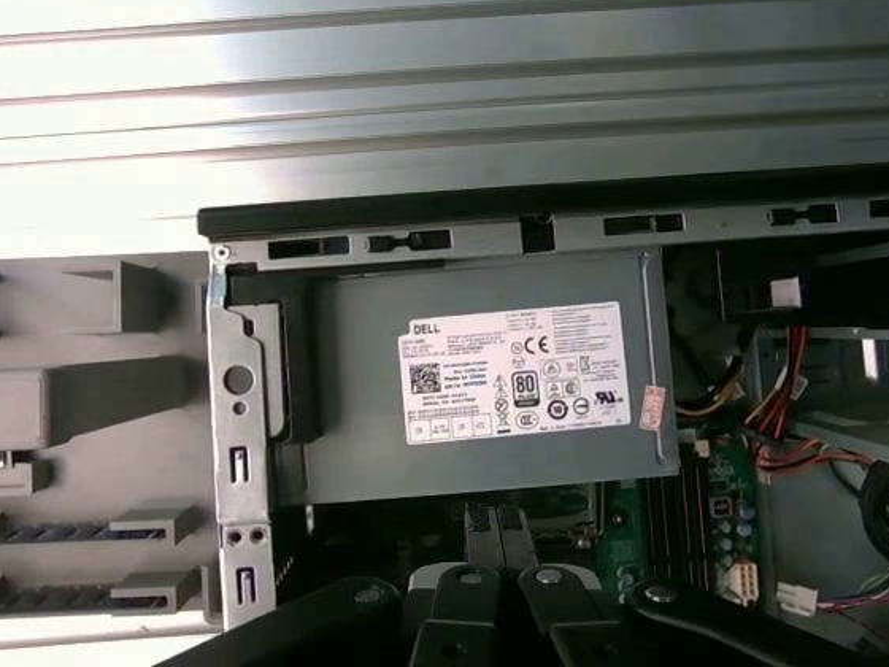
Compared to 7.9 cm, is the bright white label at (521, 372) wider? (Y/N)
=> N
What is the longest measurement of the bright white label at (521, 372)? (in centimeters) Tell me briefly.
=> About 7.7 cm.
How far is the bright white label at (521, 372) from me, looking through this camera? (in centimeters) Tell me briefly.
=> 21.6 cm from the camera.
